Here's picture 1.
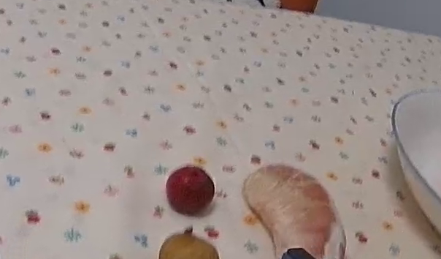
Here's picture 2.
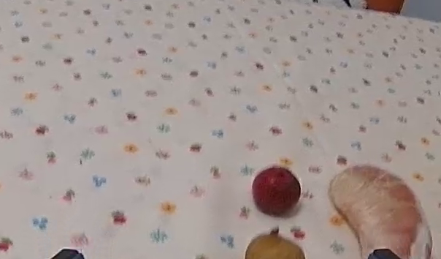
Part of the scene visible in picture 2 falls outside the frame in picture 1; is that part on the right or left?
Left.
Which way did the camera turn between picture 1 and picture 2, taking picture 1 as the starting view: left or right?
Left.
